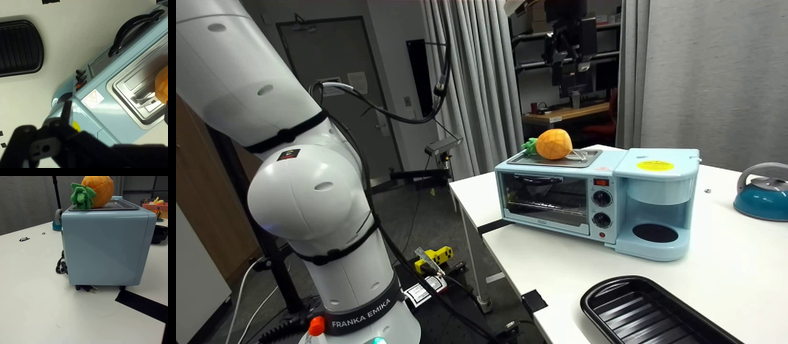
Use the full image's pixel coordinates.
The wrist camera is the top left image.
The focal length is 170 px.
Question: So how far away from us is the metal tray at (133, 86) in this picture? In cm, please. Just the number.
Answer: 36.0

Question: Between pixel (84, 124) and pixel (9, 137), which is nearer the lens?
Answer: pixel (84, 124)

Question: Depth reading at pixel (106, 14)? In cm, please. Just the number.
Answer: 49.5

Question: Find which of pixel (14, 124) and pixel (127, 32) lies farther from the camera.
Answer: pixel (14, 124)

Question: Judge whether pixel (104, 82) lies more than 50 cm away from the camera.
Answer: No.

